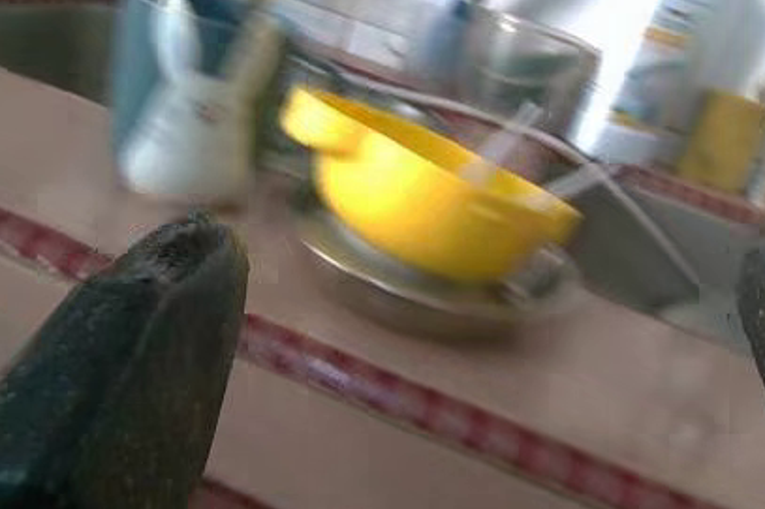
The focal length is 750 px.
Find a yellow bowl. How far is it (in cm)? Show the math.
Pixel: (388, 177)
Edges: (282, 123), (527, 254)
Span in pixels = sqrt((527 - 282)**2 + (254 - 123)**2) = 278 px
Actual span ~ 11.9 cm
Distance = focal length * actual span / span in pixels = 750 * 11.9 / 278 = 32.1 cm
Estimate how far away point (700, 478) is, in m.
0.29
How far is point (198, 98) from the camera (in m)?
0.34
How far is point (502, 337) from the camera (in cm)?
34.6
